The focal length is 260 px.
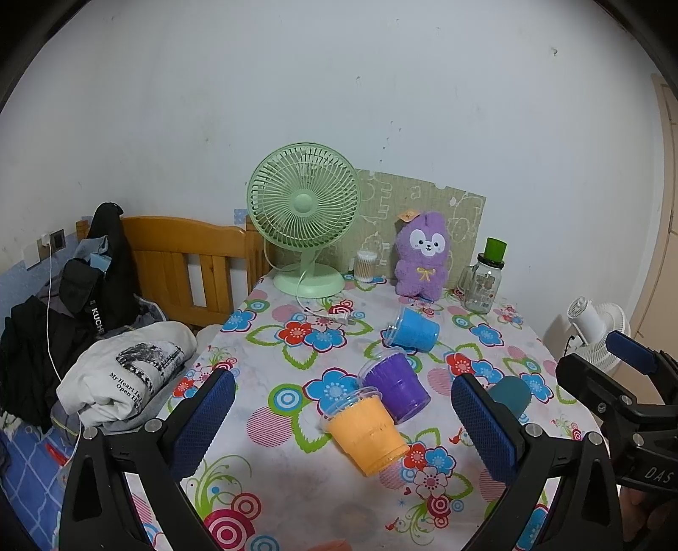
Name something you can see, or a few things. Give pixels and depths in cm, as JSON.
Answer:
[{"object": "blue cup", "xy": [413, 329], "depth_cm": 41.6}, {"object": "flowered tablecloth", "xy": [263, 352], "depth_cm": 39.8}, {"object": "orange cup", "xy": [367, 432], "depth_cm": 22.9}, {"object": "cotton swab jar", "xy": [367, 266], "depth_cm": 67.0}, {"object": "green desk fan", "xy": [303, 212], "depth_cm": 45.1}, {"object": "purple cup", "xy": [396, 388], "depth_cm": 29.3}]

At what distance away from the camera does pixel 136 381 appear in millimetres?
355

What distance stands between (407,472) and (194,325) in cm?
83.2

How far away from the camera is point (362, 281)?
68.8 cm

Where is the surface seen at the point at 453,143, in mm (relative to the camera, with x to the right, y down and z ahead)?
(292, -396, 551)

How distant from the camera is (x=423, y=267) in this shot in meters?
0.599

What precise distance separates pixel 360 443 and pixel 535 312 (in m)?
0.853

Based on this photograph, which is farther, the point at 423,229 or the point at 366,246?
the point at 366,246

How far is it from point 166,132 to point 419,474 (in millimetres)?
998

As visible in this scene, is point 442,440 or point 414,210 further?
point 414,210

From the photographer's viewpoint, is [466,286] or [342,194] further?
[466,286]

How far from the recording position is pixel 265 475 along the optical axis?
0.219 m

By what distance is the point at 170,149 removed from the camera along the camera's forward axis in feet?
1.897

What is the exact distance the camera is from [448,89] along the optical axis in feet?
1.571

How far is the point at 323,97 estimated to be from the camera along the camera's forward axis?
0.519m

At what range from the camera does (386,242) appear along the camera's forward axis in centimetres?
68.6

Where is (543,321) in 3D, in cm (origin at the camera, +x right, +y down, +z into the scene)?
(75.3, 9.5, 75.4)

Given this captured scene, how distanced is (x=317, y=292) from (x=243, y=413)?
0.342m
